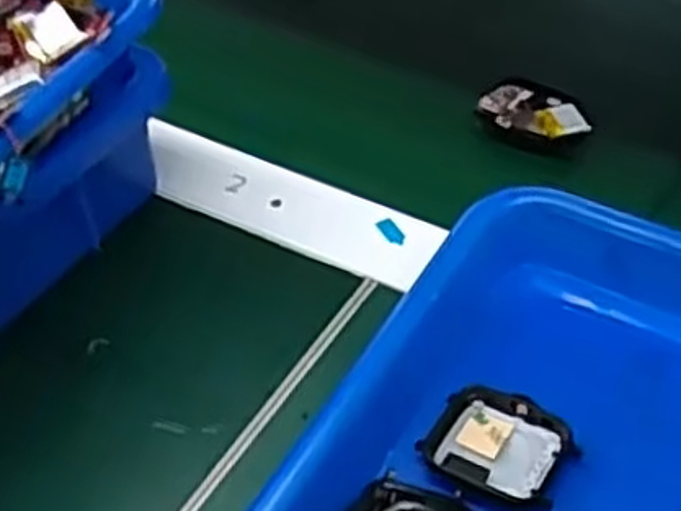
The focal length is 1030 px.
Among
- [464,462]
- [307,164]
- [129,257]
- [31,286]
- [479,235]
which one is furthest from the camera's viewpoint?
[307,164]

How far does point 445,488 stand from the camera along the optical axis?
323mm

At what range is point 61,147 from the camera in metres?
0.390

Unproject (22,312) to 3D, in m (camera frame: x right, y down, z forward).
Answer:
(-0.122, 0.023, 0.427)

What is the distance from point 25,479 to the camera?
449 millimetres

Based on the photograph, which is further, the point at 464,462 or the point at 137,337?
the point at 137,337

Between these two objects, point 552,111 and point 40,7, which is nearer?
point 40,7

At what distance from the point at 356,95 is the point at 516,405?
0.819m

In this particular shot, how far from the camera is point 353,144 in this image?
1.101m

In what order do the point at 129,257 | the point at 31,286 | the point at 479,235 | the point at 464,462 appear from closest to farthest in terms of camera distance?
the point at 464,462 < the point at 479,235 < the point at 31,286 < the point at 129,257

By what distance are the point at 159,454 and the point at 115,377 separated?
0.049 m

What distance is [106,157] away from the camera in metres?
0.410

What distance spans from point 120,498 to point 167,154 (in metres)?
0.160

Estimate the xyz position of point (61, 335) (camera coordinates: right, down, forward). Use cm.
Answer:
(-11.2, 3.3, 44.5)

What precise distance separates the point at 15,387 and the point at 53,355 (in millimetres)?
19

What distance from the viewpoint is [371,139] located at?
3.647ft

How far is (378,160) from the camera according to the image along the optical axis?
1.104 meters

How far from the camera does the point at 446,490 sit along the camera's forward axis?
322mm

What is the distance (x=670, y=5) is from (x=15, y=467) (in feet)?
3.230

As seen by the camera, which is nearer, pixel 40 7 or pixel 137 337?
pixel 40 7

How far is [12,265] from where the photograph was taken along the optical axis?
395 mm

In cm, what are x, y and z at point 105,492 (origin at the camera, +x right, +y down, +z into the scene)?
(-10.4, 10.7, 48.2)

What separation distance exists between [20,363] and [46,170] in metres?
0.089
